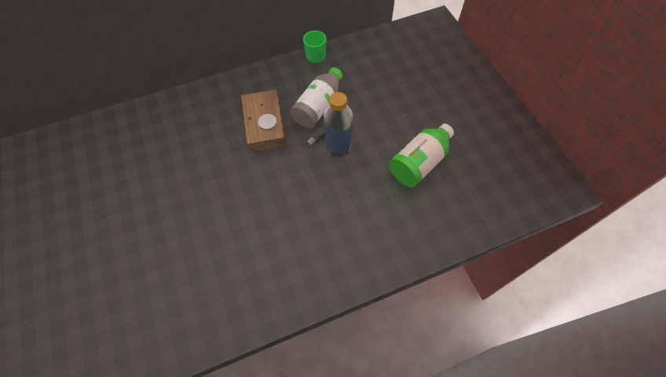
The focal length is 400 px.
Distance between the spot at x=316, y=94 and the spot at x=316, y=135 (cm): 8.1
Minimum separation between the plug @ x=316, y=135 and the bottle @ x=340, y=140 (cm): 1.0
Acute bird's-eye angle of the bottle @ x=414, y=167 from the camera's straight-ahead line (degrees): 46
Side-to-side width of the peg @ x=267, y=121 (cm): 3.7
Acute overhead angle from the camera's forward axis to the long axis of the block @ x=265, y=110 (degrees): 10
